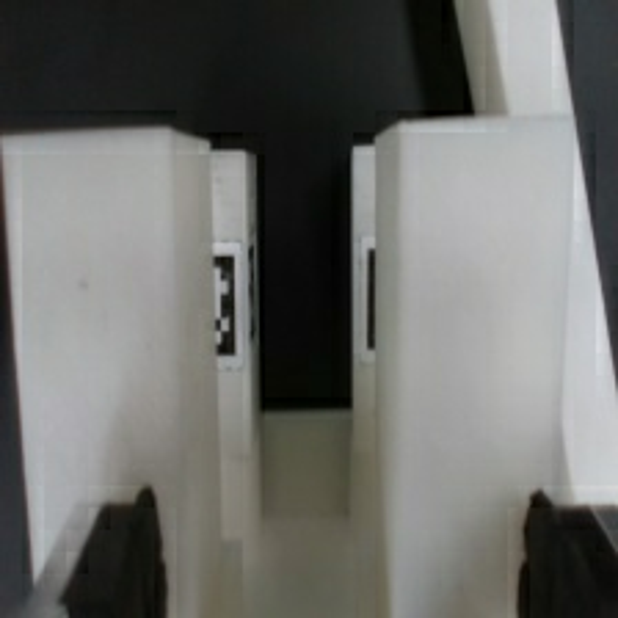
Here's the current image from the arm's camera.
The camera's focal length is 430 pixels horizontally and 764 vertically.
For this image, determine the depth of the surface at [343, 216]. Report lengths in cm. 17.6
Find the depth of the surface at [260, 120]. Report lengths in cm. 17.3
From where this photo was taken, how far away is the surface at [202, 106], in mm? 173
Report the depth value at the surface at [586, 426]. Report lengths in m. 0.152
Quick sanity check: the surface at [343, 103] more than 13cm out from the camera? Yes.
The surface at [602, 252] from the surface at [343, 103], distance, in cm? 11.0
